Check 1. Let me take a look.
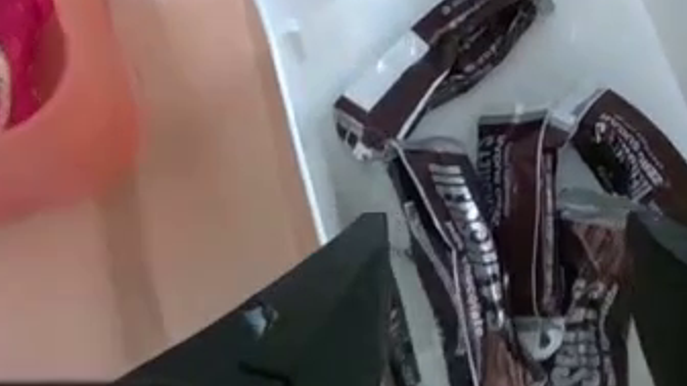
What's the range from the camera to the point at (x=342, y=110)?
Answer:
Roughly 8.1 inches.
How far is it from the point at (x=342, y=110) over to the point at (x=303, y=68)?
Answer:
approx 1.2 inches
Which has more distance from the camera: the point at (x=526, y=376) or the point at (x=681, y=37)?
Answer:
The point at (x=681, y=37).
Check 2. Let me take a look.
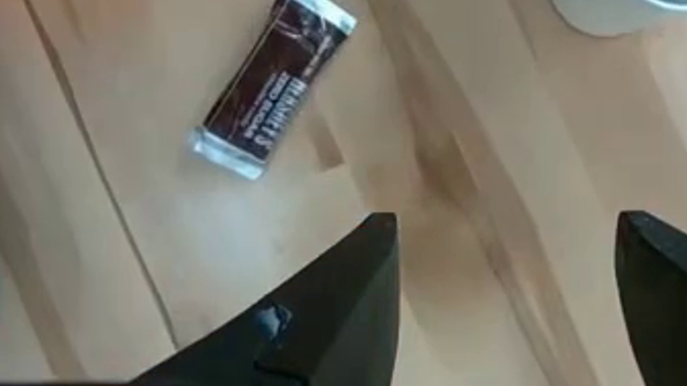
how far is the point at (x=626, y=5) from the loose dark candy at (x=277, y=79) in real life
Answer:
Straight line: 5.1 inches.
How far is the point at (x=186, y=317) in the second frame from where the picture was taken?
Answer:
Around 10.7 inches.
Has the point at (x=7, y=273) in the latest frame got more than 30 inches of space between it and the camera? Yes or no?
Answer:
no
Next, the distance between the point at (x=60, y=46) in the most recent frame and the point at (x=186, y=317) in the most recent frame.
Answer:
Around 4.5 inches, point to point.
